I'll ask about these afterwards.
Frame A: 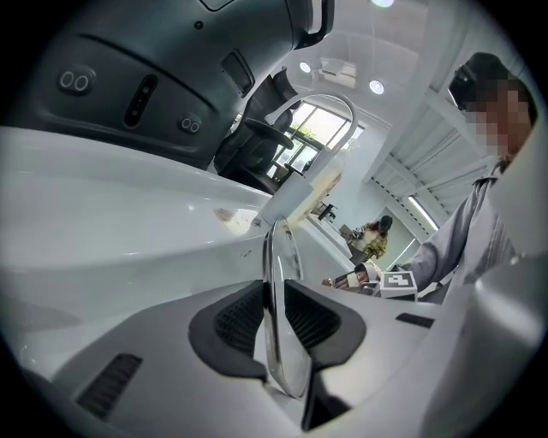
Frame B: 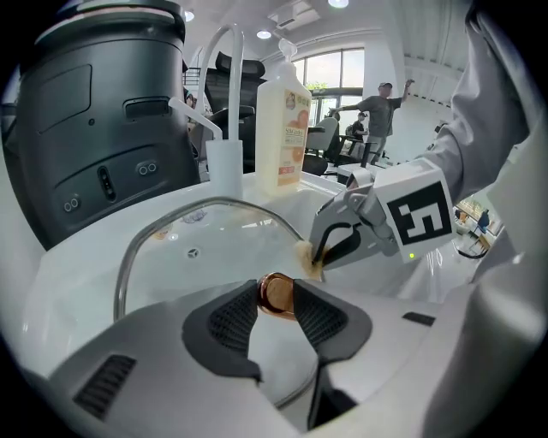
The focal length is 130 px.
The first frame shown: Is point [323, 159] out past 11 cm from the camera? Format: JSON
{"result": true}
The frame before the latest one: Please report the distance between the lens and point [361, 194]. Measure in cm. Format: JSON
{"result_cm": 394.0}
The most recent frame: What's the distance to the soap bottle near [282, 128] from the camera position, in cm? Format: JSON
{"result_cm": 19.9}
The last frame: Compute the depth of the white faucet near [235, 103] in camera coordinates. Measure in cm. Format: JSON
{"result_cm": 14.5}
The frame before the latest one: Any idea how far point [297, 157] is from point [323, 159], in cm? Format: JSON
{"result_cm": 582.1}
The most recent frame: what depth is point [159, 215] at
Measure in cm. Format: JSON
{"result_cm": 18.3}
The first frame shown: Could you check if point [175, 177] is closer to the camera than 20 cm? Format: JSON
{"result": true}
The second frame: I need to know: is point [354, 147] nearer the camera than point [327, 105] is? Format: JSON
{"result": true}
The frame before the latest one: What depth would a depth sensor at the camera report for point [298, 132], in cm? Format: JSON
{"result_cm": 535.1}
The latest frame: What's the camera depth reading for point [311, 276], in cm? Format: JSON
{"result_cm": 18.8}
